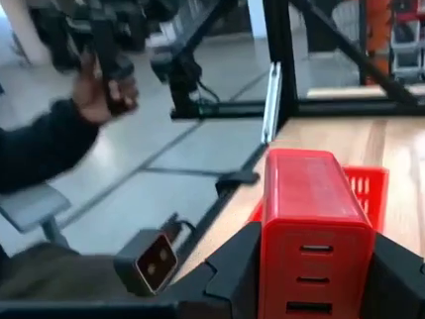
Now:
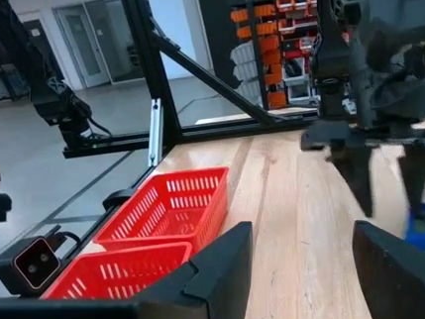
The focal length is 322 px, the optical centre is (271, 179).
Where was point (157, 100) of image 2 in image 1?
[276, 64]
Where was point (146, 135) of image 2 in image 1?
[255, 104]
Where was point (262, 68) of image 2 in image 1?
[364, 31]
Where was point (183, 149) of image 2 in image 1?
[299, 125]
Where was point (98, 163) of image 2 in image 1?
hidden
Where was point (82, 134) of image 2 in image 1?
[191, 97]
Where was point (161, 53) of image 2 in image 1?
[290, 7]
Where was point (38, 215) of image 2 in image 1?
[133, 161]
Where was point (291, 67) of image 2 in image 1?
[402, 32]
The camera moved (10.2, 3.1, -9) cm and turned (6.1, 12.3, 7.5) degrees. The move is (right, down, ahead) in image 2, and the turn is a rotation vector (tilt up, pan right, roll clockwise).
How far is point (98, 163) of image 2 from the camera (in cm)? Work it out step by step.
Same point in image 1: hidden, so can't triangulate
Depth ≈ 309.1 cm
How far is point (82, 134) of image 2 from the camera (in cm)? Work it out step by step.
Same point in image 1: (191, 97)
Lens distortion: small
Corrected for the turn = (191, 97) rotated by (-6.1, -12.3, -7.5) degrees = (106, 144)
Shift in x = 106 − 82 = 24 px
Pixels from centre = 106 − 271 = -165 px
Depth = (focal length × move right − pixels from centre × move ahead) ÷ shift = (322 × 10.2 − (-165) × (-9)) ÷ 24 = (3284.4 − 1485) ÷ 24 = 1799.4 ÷ 24 = 75.0 cm
